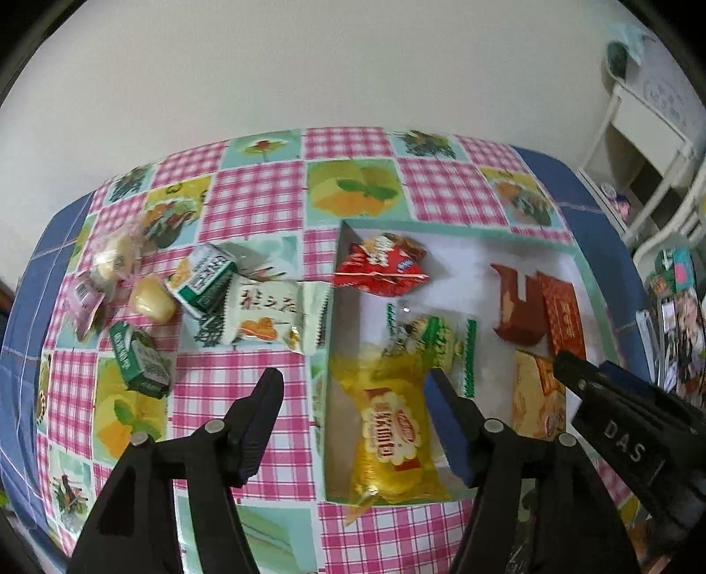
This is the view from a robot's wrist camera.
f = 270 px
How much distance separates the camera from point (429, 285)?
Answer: Roughly 0.242 meters.
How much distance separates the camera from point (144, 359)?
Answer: Roughly 0.171 meters.
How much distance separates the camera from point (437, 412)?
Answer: Roughly 0.094 meters.
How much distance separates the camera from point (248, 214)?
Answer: Roughly 0.280 meters.
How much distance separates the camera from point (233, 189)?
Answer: Roughly 0.297 meters.
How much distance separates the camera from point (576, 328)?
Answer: Roughly 0.211 meters.
